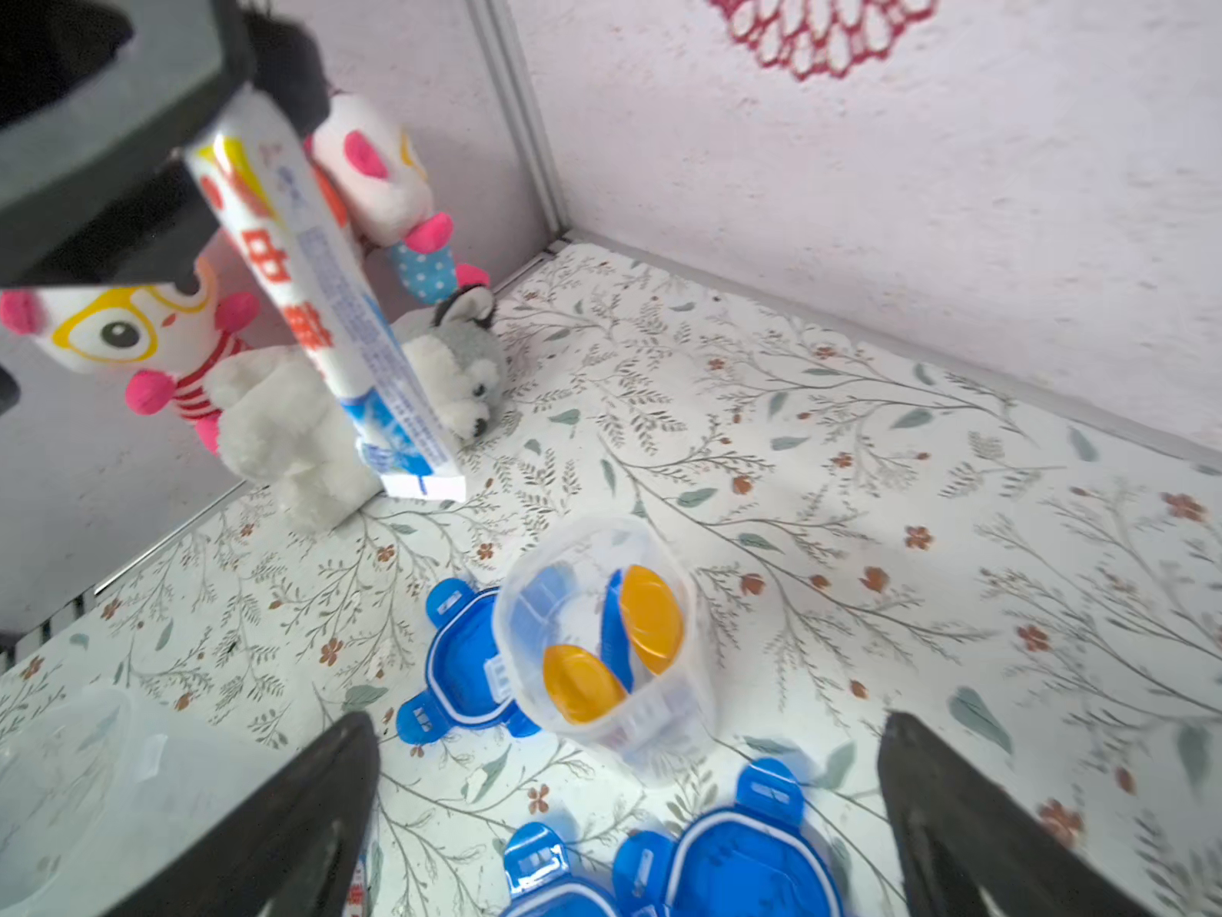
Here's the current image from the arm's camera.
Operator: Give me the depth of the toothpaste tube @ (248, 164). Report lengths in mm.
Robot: 99 mm
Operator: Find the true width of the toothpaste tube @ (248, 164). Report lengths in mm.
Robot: 18 mm
